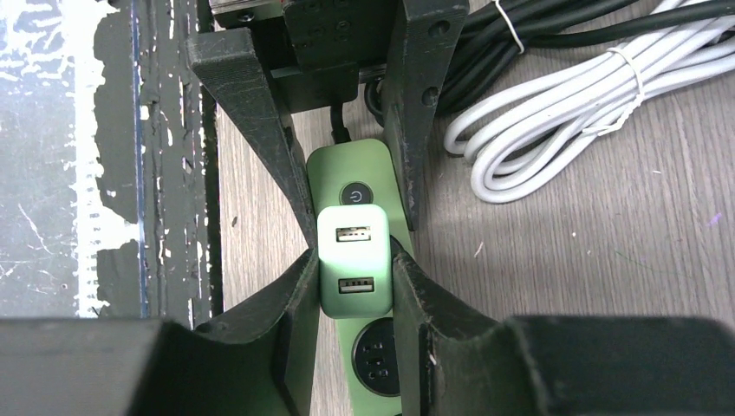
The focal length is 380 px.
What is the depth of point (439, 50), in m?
0.136
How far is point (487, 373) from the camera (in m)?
0.045
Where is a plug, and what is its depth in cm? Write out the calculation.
Position in the image: (353, 234)
Opposite edges: (352, 206), (357, 317)
Size in the image = sqrt((357 - 352)^2 + (317 - 206)^2) = 111 px
True size: about 3.9 cm
Distance = focal length * true size / size in the image = 380 * 3.9 / 111 = 13.4 cm
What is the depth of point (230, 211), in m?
0.268
